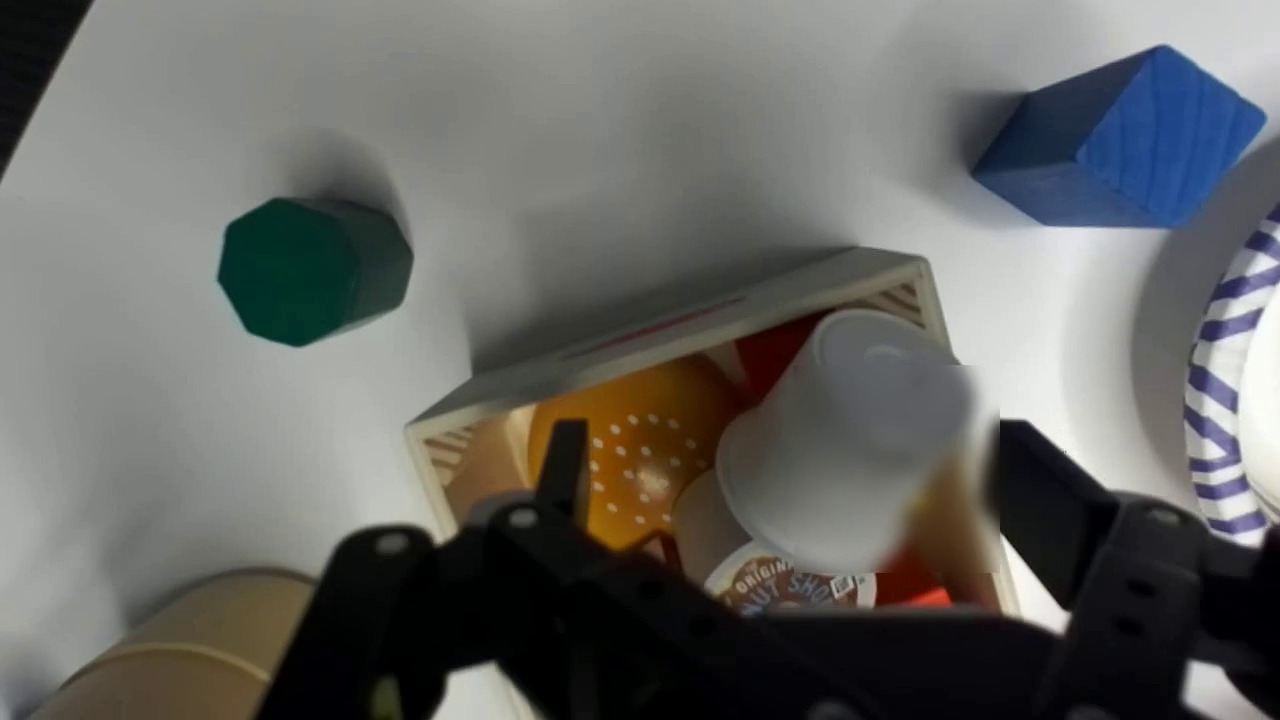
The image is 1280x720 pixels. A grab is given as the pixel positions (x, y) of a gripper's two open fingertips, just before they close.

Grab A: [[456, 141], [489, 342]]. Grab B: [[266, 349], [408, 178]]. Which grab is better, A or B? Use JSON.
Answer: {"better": "B", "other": "misses"}

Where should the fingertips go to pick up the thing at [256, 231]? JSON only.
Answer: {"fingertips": [[314, 165], [361, 361]]}

